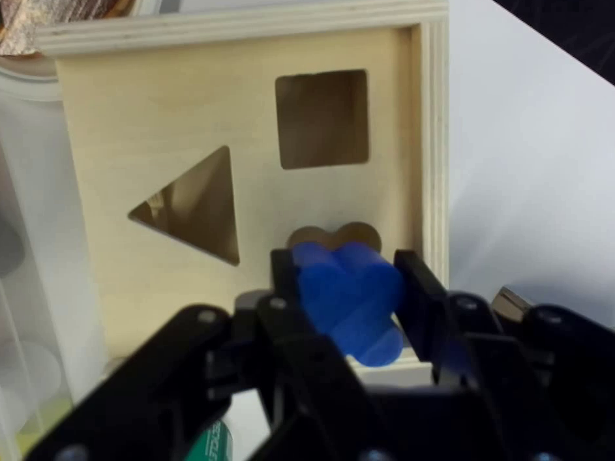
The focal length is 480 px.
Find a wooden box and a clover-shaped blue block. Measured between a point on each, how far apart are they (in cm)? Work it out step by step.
Wooden box: at (255, 116), depth ≈ 17.6 cm
Clover-shaped blue block: at (351, 290), depth ≈ 15.8 cm
Difference in the image plane ≈ 6.9 cm
Depth difference = 17.6 − 15.8 = 1.8 cm
Distance = √(difference in the image plane² + depth difference²) = √(6.9² + 1.8²) = 7.1 cm
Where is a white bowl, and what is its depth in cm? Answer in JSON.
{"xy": [21, 78], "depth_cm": 28.5}
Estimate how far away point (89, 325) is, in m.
0.34
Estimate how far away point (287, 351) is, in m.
0.10
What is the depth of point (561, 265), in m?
0.33
